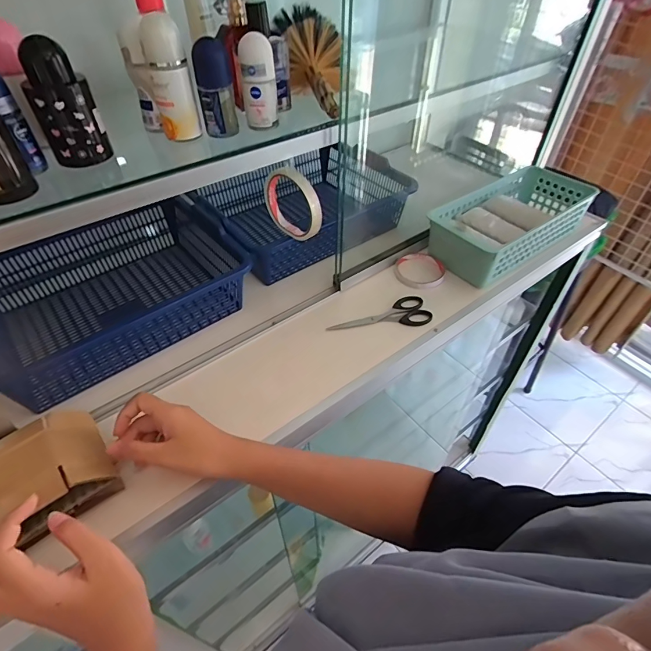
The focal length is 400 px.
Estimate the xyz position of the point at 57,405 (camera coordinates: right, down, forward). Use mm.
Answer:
(-332, 99, 498)

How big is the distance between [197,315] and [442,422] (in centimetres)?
120.8

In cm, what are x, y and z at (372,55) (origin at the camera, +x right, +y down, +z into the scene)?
(22.4, -129.0, 192.3)

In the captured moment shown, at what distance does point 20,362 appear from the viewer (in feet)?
1.767

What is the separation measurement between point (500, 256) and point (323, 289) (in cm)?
27.3

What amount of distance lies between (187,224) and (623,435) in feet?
6.313

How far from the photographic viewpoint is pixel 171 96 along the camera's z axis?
406mm

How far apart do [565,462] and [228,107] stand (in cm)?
174.8

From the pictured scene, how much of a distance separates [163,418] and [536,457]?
164.8cm

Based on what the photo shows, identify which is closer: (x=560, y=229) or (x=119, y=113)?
(x=119, y=113)

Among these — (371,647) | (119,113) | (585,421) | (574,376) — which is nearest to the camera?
(371,647)

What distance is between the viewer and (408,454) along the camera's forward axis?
1452mm

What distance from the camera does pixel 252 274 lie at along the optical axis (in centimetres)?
66.5

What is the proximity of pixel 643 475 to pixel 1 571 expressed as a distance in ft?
6.587

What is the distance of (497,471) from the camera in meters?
1.718

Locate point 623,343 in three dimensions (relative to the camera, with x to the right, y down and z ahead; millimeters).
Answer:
(1452, 89, 1958)

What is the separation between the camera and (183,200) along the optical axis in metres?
0.662

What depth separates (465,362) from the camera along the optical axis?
6.628 ft

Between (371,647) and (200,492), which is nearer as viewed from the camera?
(371,647)

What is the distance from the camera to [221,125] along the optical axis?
0.432 meters

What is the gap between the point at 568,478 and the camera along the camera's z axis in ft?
5.010

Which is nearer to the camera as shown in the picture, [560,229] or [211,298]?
[211,298]

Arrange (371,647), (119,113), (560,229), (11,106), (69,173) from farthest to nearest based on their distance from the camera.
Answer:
(560,229) → (119,113) → (69,173) → (11,106) → (371,647)
